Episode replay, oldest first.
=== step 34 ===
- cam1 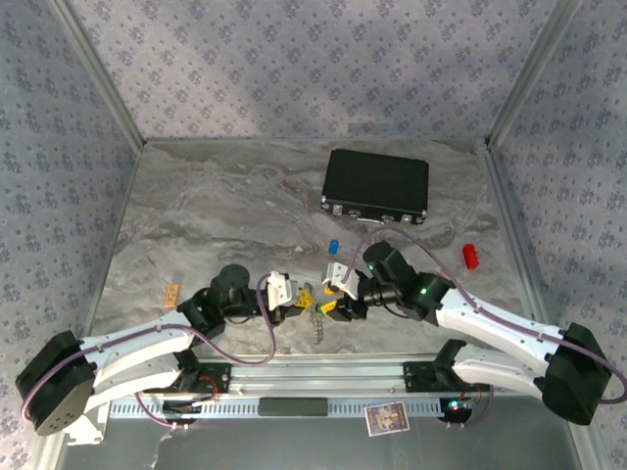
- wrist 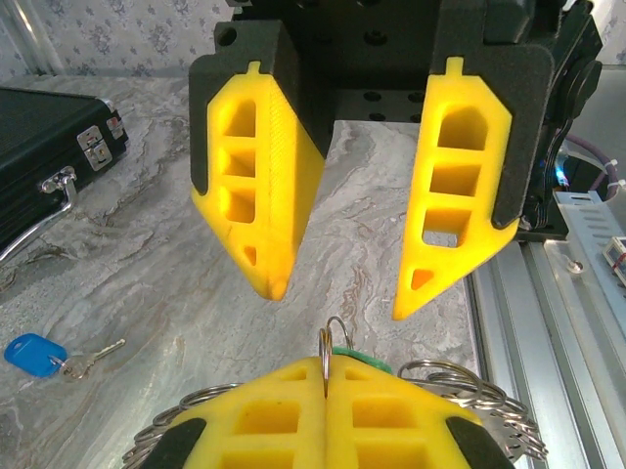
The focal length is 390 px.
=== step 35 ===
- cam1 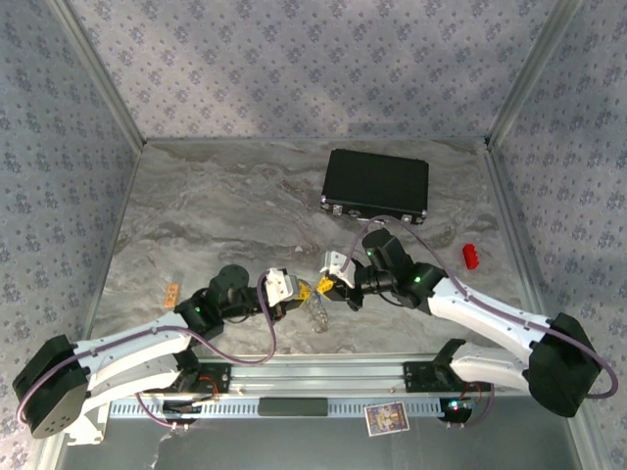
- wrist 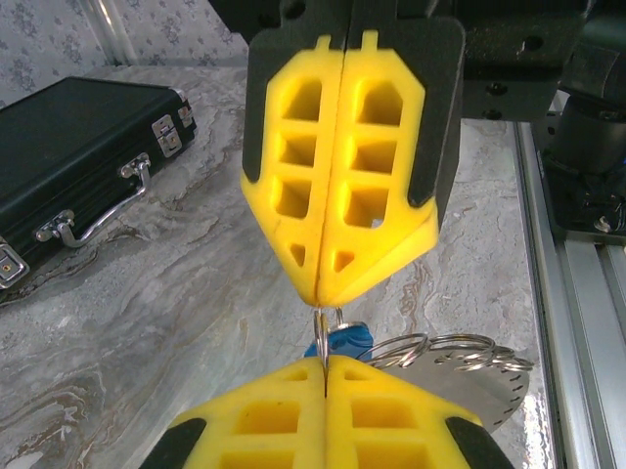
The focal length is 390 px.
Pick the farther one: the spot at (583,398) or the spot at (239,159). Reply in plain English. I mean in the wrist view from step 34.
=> Looks like the spot at (583,398).
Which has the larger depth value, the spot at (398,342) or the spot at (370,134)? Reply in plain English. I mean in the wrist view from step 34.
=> I think the spot at (370,134).
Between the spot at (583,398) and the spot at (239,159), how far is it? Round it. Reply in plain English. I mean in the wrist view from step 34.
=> Around 25cm, point to point.
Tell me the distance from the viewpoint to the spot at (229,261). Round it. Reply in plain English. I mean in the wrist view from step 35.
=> About 32cm from the camera.
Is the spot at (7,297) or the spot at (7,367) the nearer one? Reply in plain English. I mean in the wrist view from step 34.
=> That would be the spot at (7,367).
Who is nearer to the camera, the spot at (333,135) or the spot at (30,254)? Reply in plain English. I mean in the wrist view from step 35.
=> The closer one is the spot at (333,135).
